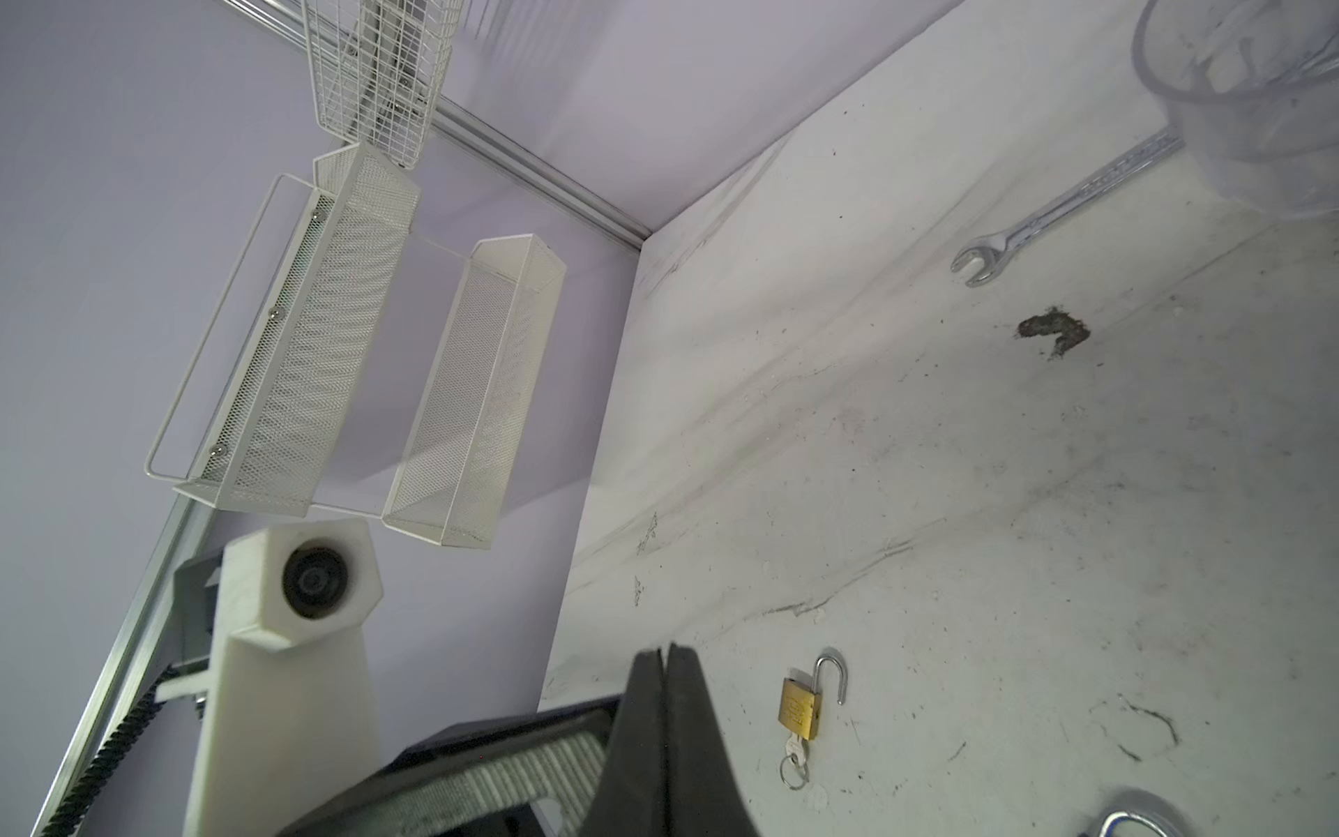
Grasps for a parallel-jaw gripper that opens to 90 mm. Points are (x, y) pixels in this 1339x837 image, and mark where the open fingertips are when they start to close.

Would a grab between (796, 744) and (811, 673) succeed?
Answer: Yes

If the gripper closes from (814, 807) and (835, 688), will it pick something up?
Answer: No

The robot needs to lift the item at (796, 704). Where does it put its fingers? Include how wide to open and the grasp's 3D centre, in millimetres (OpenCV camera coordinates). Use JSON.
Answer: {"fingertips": [[776, 691], [834, 725]], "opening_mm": 46, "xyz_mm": [90, 179, 296]}

